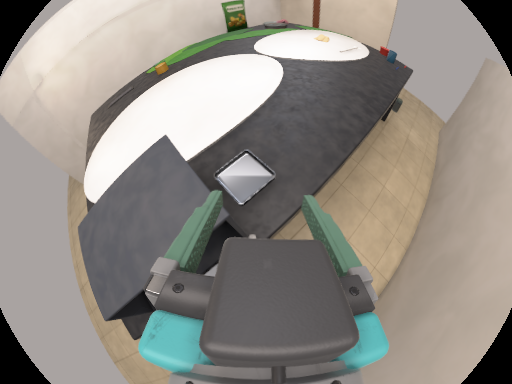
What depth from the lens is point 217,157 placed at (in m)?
0.516

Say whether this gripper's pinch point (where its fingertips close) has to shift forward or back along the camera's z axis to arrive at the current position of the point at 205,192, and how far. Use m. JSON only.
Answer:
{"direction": "forward", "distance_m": 0.094}

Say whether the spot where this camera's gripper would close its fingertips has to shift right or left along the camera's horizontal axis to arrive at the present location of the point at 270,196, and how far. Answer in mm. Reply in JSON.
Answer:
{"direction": "right", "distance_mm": 31}

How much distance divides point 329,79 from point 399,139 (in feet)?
4.929

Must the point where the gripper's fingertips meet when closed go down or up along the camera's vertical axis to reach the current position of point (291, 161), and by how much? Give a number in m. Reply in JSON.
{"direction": "up", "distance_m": 0.098}

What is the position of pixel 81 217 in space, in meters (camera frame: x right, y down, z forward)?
(-2.394, 0.350, 1.415)

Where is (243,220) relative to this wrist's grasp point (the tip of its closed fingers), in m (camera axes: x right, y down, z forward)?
(-0.038, 0.064, 0.255)

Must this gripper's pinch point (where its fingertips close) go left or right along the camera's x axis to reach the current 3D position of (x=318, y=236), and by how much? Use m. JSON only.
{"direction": "right", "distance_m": 0.038}

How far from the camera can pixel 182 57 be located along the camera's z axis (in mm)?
1062

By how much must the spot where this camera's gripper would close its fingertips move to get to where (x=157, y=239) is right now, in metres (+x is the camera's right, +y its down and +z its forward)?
(-0.167, 0.069, 0.067)

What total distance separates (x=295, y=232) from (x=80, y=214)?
2.752 metres

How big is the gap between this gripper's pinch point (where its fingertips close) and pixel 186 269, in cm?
10.7

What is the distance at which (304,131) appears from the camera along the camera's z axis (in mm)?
528

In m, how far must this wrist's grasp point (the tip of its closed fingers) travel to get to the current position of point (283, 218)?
0.261

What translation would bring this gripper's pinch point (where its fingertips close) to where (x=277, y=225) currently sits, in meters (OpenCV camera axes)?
(0.046, 0.074, 0.241)

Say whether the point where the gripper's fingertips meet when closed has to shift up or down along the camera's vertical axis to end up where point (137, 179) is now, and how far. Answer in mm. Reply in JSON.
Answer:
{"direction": "up", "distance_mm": 34}

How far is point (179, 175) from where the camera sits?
11.12 inches

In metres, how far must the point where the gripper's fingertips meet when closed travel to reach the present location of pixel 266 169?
0.315

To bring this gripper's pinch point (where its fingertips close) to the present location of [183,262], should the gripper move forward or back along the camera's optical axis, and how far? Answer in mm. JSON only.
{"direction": "back", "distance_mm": 92}

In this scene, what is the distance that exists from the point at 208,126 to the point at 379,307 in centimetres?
144.6
